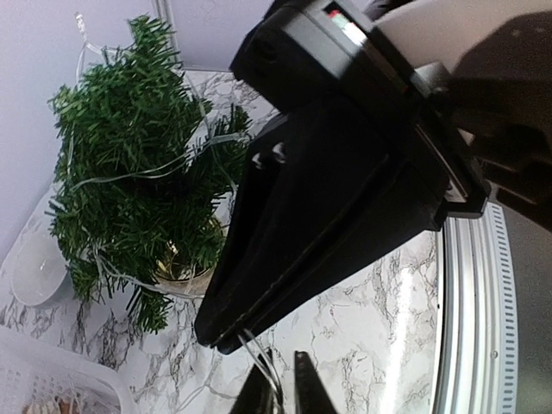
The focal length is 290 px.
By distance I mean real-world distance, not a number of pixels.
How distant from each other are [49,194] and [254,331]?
57.2 cm

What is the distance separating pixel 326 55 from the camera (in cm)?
6.0

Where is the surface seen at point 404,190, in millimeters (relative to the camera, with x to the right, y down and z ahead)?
(34, -6, 75)

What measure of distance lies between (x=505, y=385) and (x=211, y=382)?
0.394 m

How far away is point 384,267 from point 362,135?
0.343 m

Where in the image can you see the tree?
(128, 165)

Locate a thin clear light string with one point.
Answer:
(176,163)

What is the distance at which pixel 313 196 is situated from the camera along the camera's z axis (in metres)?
0.070

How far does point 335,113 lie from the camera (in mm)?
65

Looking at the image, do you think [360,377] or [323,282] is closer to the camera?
[323,282]

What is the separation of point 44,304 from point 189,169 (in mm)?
287

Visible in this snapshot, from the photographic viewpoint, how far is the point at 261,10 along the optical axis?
588 millimetres

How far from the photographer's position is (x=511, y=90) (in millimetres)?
30

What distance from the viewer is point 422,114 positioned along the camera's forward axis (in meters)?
0.074

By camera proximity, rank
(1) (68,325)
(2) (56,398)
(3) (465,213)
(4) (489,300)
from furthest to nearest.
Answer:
(4) (489,300), (1) (68,325), (2) (56,398), (3) (465,213)

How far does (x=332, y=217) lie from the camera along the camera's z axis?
0.072m

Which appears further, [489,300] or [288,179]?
[489,300]

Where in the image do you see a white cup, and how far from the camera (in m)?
(34, 269), 0.316 m

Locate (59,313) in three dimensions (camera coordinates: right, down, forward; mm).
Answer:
(-322, 146, 319)

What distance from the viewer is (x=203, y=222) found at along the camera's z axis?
0.624 feet
